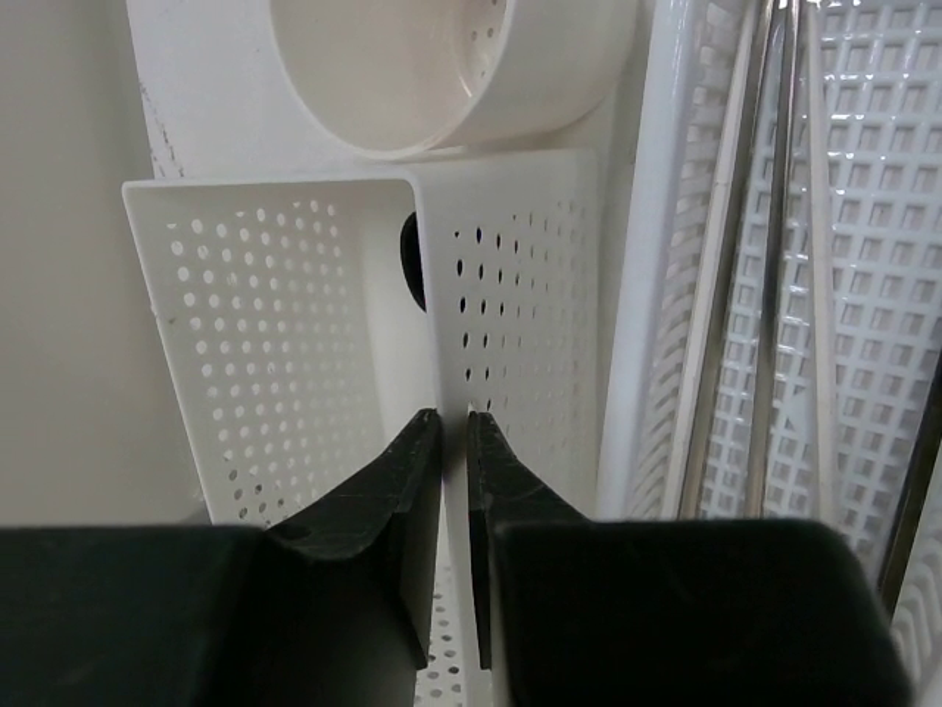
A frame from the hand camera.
Operator: Left or right: which way must the jaws travel to line up with the white perforated rectangular box at <267, 339>?
1. left 2. right
Robot: 1
Operator: My fingers vs the round cream cup at <443, 75>: how far apart, left to right in centimetres?
Robot: Left: 0.5 cm.
Operator: what depth is the ribbed tray at <869, 339> at
1. 34.7 cm 2. 16.6 cm
Robot: 2
